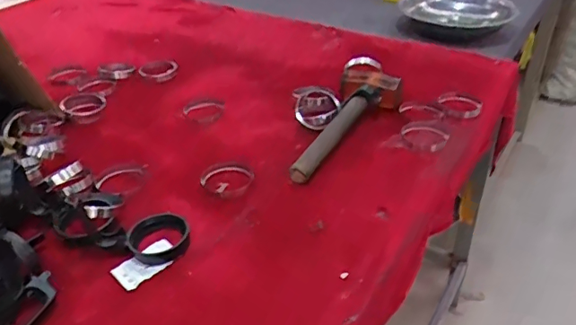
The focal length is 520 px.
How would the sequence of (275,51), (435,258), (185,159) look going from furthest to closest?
(435,258) → (275,51) → (185,159)

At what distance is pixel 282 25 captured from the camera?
1078mm

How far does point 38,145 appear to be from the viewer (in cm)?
71.0

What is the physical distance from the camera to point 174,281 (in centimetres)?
54.7

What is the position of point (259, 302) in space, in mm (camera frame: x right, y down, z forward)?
(-29, 142, 528)

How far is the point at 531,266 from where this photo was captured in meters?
1.25

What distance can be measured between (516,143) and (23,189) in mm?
1315

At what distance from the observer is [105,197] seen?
2.144 feet

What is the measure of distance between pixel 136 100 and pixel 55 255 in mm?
358

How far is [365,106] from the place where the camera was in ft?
2.47

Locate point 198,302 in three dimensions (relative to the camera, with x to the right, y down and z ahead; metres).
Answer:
(-0.090, 0.140, 0.521)

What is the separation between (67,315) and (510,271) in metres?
1.06

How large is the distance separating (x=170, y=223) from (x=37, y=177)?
0.22m

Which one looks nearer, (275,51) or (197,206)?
(197,206)

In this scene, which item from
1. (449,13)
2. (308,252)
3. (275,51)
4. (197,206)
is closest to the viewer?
(308,252)

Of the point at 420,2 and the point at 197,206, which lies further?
the point at 420,2

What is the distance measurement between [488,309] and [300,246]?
33.23 inches

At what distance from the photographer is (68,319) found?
0.50 m

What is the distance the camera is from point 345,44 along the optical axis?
95.7 cm

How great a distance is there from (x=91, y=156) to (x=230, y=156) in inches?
8.12

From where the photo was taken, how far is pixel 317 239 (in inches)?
22.97

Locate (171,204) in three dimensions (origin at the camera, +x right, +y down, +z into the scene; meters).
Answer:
(-0.147, 0.053, 0.654)

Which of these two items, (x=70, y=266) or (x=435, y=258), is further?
(x=435, y=258)
